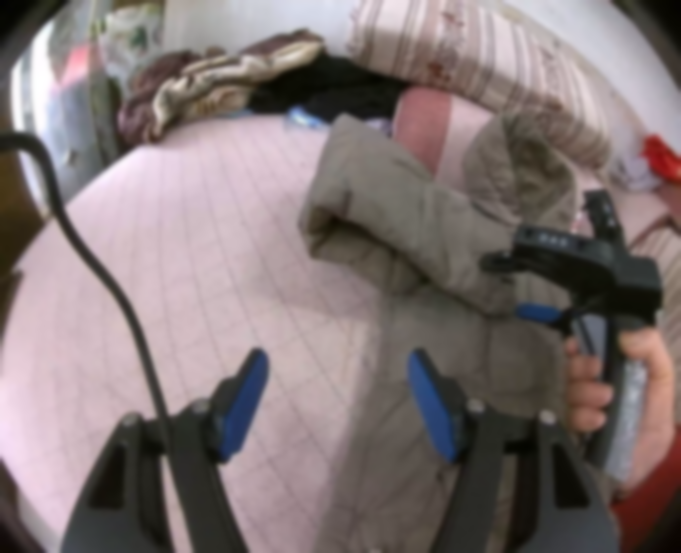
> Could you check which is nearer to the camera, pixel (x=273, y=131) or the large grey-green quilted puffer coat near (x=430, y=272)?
the large grey-green quilted puffer coat near (x=430, y=272)
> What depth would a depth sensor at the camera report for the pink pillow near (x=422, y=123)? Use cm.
45.8 centimeters
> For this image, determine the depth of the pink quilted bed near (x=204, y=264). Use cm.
23.0 centimeters
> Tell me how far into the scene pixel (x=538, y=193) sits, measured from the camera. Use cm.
40.4 centimeters
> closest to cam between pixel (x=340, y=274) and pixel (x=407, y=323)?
pixel (x=407, y=323)
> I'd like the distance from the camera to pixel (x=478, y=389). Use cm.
17.4 centimeters
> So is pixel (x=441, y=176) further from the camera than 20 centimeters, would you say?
yes
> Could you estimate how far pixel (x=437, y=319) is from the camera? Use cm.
20.8 centimeters
